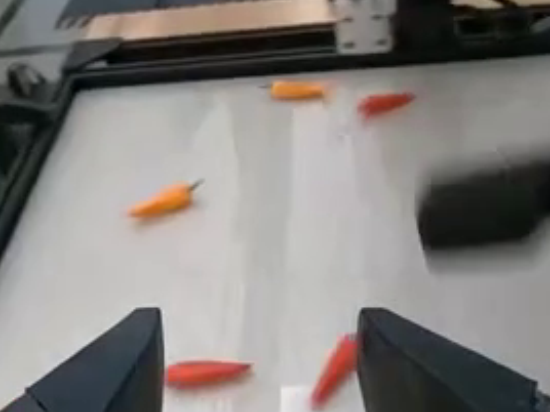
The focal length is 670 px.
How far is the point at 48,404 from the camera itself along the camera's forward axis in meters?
0.069

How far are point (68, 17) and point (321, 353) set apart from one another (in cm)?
268.9

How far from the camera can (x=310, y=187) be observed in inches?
21.75

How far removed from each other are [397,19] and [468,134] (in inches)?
5.95

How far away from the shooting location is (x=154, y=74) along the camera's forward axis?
2.289 ft

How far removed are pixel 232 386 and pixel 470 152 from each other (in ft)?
0.939

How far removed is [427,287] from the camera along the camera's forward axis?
464 mm

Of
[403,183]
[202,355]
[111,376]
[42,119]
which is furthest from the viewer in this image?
[42,119]

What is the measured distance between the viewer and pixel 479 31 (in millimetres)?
684

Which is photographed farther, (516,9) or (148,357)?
(516,9)

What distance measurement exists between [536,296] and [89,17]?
2.654 metres

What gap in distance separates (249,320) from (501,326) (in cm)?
16.2

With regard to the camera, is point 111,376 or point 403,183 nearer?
point 111,376

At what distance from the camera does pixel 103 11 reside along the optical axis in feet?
9.157

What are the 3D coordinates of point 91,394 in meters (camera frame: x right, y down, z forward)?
(-0.021, 0.021, 0.072)

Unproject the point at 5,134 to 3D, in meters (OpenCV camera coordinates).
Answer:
(-0.275, -0.073, 0.654)

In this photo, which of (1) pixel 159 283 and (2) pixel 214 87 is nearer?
(1) pixel 159 283

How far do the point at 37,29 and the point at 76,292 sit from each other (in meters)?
2.543

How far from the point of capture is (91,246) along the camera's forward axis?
52.4cm

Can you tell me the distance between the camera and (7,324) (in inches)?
18.49

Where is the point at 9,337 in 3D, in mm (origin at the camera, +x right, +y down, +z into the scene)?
(-193, 95, 461)

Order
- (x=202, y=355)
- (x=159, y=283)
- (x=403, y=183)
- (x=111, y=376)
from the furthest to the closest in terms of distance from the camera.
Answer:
1. (x=403, y=183)
2. (x=159, y=283)
3. (x=202, y=355)
4. (x=111, y=376)

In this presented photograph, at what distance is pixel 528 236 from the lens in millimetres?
192
